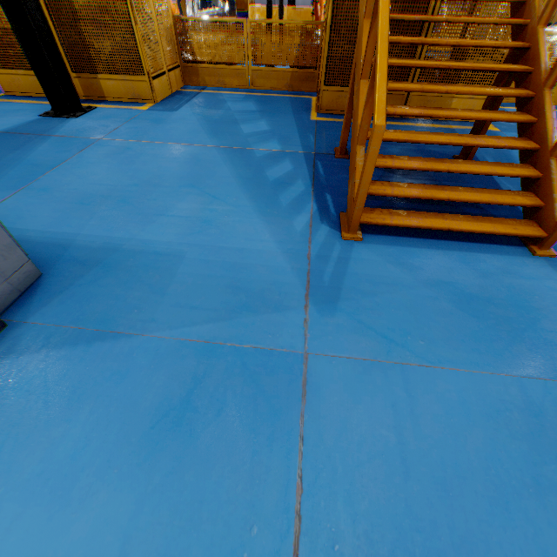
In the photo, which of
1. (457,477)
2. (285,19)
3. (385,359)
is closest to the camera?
(457,477)

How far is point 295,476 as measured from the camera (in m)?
1.62

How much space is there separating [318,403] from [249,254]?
1.66 m

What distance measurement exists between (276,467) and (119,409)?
1097mm

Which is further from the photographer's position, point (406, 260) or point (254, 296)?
point (406, 260)

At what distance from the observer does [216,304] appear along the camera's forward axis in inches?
98.7

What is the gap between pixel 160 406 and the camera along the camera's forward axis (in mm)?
1878

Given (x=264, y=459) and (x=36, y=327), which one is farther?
(x=36, y=327)

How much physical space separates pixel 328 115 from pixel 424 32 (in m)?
2.25

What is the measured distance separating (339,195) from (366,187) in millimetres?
1148

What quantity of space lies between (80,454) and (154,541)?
26.6 inches

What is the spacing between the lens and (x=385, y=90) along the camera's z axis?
2.46 meters

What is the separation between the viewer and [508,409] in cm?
192

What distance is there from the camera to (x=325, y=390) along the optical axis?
6.50ft

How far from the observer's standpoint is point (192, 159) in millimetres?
4656

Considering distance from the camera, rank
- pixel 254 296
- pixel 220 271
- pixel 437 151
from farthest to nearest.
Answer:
1. pixel 437 151
2. pixel 220 271
3. pixel 254 296

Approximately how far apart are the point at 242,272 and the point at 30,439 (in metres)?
1.91

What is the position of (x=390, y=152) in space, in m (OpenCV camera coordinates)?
(2.03, -2.29, 5.06)

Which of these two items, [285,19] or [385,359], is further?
[285,19]

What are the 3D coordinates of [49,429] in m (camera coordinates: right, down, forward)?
(-1.45, 0.96, 1.77)

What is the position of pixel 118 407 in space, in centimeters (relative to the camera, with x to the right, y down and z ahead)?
(-107, 87, 187)

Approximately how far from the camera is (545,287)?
2750mm

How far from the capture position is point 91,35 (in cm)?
614
